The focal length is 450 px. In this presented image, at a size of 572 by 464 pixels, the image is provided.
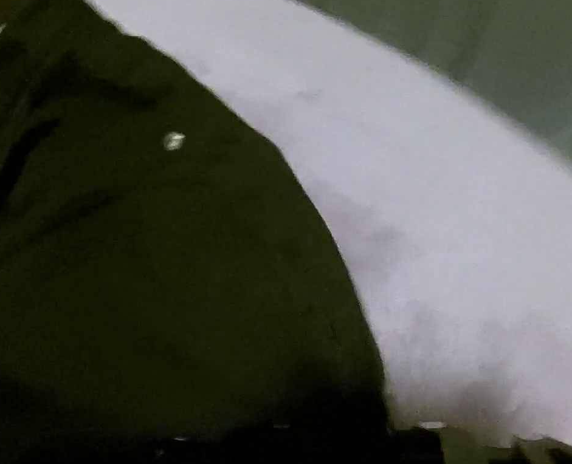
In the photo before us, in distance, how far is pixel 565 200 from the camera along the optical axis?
0.873 feet

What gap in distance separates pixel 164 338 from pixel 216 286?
0.03 metres

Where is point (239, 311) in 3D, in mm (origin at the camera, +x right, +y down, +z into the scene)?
(-18, 30, 168)

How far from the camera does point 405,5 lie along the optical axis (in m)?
0.91

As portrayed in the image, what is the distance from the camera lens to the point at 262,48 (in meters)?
0.34

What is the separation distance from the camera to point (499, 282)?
218mm

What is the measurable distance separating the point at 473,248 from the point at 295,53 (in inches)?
8.28

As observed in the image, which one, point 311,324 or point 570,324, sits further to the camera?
point 570,324

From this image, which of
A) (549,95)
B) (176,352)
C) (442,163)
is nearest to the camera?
(176,352)

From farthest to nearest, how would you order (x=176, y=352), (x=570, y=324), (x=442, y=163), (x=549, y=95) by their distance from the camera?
(x=549, y=95)
(x=442, y=163)
(x=570, y=324)
(x=176, y=352)

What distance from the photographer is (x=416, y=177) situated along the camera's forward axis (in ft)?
0.85

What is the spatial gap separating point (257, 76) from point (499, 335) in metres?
0.24

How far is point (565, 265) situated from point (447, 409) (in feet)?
0.41

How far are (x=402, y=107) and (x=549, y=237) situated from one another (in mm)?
136

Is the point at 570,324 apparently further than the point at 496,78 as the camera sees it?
No

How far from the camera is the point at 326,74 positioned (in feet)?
1.05

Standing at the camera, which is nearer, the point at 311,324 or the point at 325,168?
the point at 311,324

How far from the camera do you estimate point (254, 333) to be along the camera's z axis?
6.41 inches

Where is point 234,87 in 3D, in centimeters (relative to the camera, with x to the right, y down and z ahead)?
(-3.8, -10.2, 30.3)

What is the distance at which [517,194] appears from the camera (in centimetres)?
26.2

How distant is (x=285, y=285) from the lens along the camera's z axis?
0.582 feet

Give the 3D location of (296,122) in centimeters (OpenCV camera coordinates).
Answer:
(0.6, -7.0, 28.1)

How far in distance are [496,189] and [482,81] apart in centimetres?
70.9
